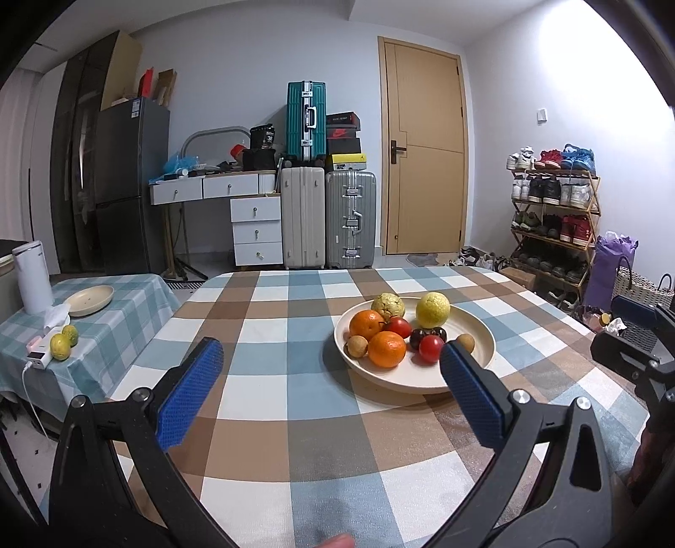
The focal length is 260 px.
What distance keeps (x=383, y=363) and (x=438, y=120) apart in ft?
8.510

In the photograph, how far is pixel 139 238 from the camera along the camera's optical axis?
1.548 meters

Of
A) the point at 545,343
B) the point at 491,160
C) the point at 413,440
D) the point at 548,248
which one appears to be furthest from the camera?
the point at 491,160

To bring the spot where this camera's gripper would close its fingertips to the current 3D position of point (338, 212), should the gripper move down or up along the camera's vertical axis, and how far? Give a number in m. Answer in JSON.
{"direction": "up", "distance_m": 0.386}

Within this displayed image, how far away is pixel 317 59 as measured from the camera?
5.900 feet

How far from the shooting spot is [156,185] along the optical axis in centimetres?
148.2

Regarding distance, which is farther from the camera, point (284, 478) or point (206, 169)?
point (206, 169)

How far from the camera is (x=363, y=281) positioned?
530mm

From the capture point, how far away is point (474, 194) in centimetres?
232.9

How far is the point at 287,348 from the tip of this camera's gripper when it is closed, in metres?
0.195

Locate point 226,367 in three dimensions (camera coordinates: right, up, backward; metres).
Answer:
(-0.118, -0.117, -0.260)

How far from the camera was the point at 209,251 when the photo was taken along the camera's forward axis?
84.06 inches

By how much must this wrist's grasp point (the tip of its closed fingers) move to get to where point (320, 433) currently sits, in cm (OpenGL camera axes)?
(-0.8, -10.7, -5.2)

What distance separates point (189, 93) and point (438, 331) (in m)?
2.582

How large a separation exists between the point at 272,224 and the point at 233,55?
1707mm

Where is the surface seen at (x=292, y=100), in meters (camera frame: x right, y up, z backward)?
(-0.268, 1.132, -1.533)

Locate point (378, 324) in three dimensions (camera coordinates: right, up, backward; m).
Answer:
(0.056, -0.071, -0.296)

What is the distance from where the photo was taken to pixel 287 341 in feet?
1.055

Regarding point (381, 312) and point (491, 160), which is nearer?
point (381, 312)

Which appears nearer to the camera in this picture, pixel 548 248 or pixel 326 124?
pixel 548 248

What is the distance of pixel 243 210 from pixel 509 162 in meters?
1.930

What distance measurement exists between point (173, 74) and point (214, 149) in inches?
37.65

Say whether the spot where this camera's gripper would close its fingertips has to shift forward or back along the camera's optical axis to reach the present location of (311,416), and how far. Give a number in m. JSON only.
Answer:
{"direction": "forward", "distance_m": 0.072}

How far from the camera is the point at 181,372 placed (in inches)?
3.09

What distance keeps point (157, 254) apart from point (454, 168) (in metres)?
2.827

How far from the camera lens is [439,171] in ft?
7.449

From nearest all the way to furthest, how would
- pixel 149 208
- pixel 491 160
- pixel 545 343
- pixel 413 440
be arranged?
pixel 413 440 → pixel 545 343 → pixel 149 208 → pixel 491 160
